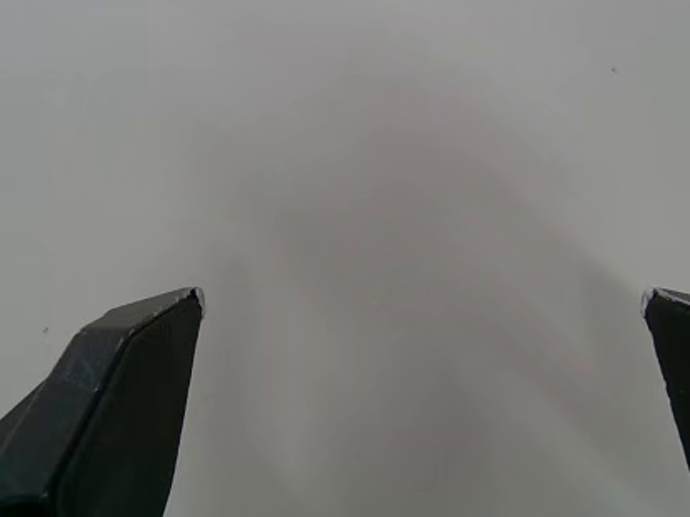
range to pixel (544, 372) (centimetres):
12.2
depth to pixel (149, 476) (centimetres):
7.7
pixel (595, 277)/pixel (112, 386) closer to camera:
pixel (112, 386)
dist pixel (544, 372) to pixel (595, 277) (centimetres):
2.2
camera depth of pixel (144, 307) (centimetres):
8.8
measured depth of pixel (574, 257) (centimetres):
13.2
